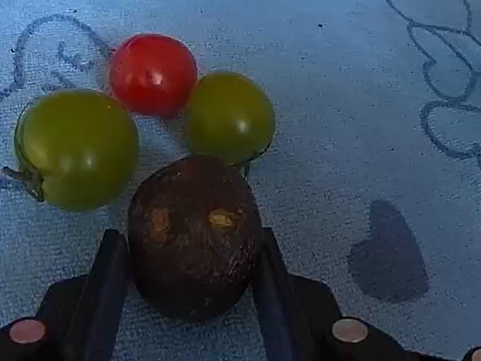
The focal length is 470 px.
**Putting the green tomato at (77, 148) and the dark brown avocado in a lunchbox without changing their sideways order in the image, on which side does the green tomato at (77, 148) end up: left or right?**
left

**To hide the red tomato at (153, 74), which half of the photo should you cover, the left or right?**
left

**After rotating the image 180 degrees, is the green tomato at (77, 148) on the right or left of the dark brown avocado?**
right

